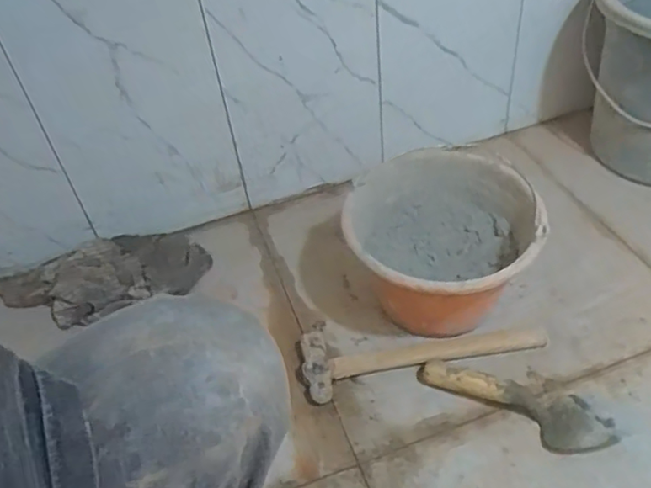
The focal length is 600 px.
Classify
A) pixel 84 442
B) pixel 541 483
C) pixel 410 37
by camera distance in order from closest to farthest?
1. pixel 84 442
2. pixel 541 483
3. pixel 410 37

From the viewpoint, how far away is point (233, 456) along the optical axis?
298 millimetres

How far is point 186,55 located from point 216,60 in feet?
0.152

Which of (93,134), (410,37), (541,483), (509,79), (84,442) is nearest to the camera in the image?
(84,442)

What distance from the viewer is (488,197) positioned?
0.833m

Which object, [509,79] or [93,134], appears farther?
[509,79]

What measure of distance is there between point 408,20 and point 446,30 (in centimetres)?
8.0

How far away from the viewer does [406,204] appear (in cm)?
86.0

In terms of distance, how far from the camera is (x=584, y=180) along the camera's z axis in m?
1.060

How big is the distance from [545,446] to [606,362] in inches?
6.11

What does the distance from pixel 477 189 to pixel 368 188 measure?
151 millimetres

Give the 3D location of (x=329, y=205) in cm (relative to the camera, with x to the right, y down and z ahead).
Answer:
(0.7, -6.6, 103.9)

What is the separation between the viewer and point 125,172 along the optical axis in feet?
3.051

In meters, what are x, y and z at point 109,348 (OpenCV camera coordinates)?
(-0.110, 0.053, 0.306)

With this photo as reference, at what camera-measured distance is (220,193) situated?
101.1 centimetres

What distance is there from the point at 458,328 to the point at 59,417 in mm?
618

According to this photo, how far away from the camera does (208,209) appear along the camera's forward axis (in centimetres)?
102.2

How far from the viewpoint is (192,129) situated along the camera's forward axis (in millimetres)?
910

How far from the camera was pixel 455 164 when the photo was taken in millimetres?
829

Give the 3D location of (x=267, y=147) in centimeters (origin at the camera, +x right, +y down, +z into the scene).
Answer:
(-9.6, -15.9, 99.6)

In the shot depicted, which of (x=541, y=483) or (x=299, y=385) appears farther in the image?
(x=299, y=385)

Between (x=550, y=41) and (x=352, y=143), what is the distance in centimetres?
38.7

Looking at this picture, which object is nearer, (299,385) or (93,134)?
(299,385)
